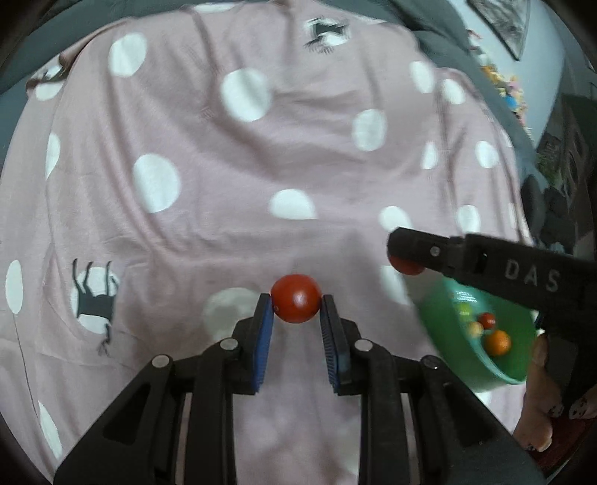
Give me the direct distance from the point at <347, 256> to the point at <187, 236>. Use mm.
194 mm.
Please give distance of the red cherry tomato at <296, 299> from the point at <170, 256>. Use mm.
181 mm.
Any pink polka-dot cloth in view?
Yes.
